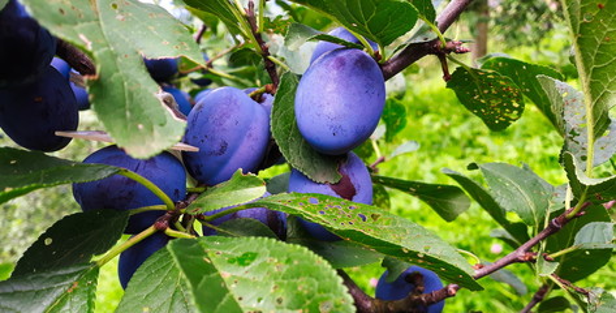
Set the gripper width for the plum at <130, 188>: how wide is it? 31 millimetres
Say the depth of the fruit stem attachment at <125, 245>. 259 millimetres
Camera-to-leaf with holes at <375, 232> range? 255 millimetres
